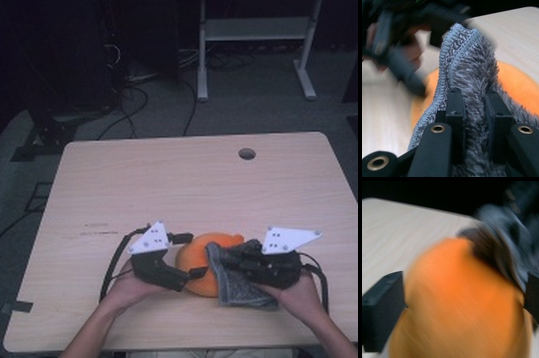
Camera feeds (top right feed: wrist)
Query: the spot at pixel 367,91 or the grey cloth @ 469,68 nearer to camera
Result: The grey cloth @ 469,68.
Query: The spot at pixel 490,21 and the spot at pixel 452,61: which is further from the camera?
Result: The spot at pixel 490,21.
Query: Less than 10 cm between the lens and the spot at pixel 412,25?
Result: No.
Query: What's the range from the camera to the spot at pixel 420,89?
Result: 12.0 cm.
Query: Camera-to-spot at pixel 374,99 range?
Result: 28.3 cm.
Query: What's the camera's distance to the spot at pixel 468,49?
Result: 9.4 cm.
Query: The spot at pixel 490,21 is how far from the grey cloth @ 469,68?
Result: 47.0 cm.
